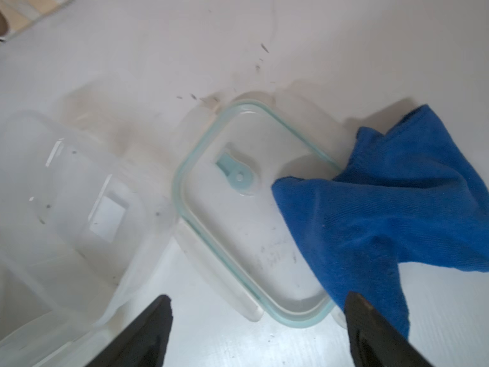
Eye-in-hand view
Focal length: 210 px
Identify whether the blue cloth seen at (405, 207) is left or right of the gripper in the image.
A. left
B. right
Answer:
B
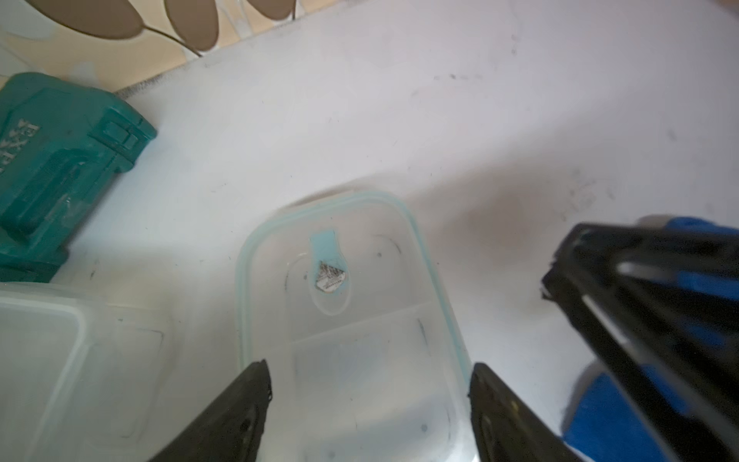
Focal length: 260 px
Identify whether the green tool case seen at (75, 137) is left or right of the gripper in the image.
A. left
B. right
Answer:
A
